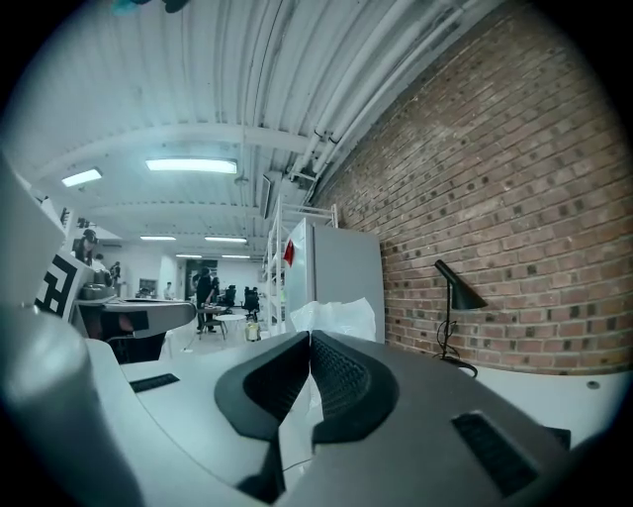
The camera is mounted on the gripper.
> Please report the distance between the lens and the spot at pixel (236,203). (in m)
around 2.747 metres
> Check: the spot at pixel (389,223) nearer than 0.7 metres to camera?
no
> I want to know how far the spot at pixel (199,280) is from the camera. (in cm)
around 290.8 centimetres
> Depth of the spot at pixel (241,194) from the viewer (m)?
around 2.506 metres
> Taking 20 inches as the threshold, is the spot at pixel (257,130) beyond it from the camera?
yes
